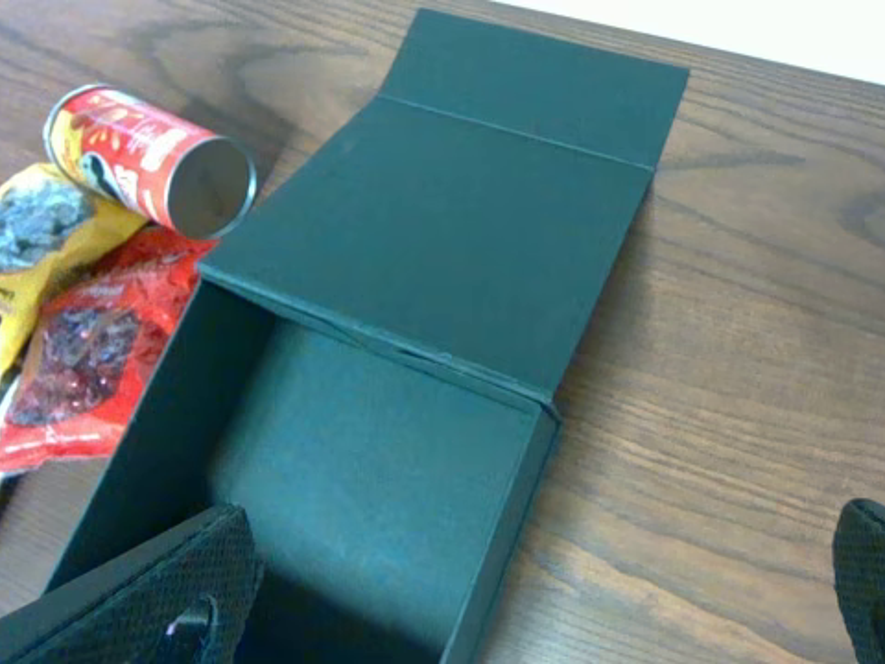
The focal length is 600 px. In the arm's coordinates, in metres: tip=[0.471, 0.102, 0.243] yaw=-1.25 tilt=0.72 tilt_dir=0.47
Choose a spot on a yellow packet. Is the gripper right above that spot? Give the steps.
Yellow packet: pixel (43, 229)
Going straight down, the gripper lands at: (593, 514)
Gap right in the image ≈ -0.350 m
Gap up in the image ≈ 0.172 m
Image right, in the arm's axes = (cos(yaw), sin(yaw)) = (cos(-1.25), sin(-1.25)) = (0.315, -0.949)
Image up, in the arm's axes = (-sin(yaw), cos(yaw)) = (0.949, 0.315)
Move = gap right · image right + gap up · image up = -0.350 · (0.315, -0.949) + 0.172 · (0.949, 0.315) = (0.053, 0.386) m
Goal = tip + move = (0.471, 0.102) + (0.053, 0.386) = (0.524, 0.488) m
Distance to move = √(0.053² + 0.386²) = 0.390 m
Lined up (within 0.02 m)? 0.390 ≥ 0.02, so no
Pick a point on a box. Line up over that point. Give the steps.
Box: pixel (345, 414)
Going straight down, the gripper lands at: (593, 514)
Gap right in the image ≈ -0.150 m
Gap up in the image ≈ 0.057 m
Image right, in the arm's axes = (cos(yaw), sin(yaw)) = (cos(-1.25), sin(-1.25)) = (0.315, -0.949)
Image up, in the arm's axes = (-sin(yaw), cos(yaw)) = (0.949, 0.315)
Move = gap right · image right + gap up · image up = -0.150 · (0.315, -0.949) + 0.057 · (0.949, 0.315) = (0.007, 0.160) m
Goal = tip + move = (0.471, 0.102) + (0.007, 0.160) = (0.478, 0.262) m
Distance to move = √(0.007² + 0.160²) = 0.160 m
Already lined up (within 0.02 m)? 0.160 ≥ 0.02, so no
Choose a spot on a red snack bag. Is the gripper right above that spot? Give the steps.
Red snack bag: pixel (107, 321)
Going straight down, the gripper lands at: (593, 514)
Gap right in the image ≈ -0.290 m
Gap up in the image ≈ 0.108 m
Image right, in the arm's axes = (cos(yaw), sin(yaw)) = (cos(-1.25), sin(-1.25)) = (0.315, -0.949)
Image up, in the arm's axes = (-sin(yaw), cos(yaw)) = (0.949, 0.315)
Move = gap right · image right + gap up · image up = -0.290 · (0.315, -0.949) + 0.108 · (0.949, 0.315) = (0.011, 0.309) m
Goal = tip + move = (0.471, 0.102) + (0.011, 0.309) = (0.482, 0.411) m
Distance to move = √(0.011² + 0.309²) = 0.309 m
Lined up (within 0.02 m)? 0.309 ≥ 0.02, so no
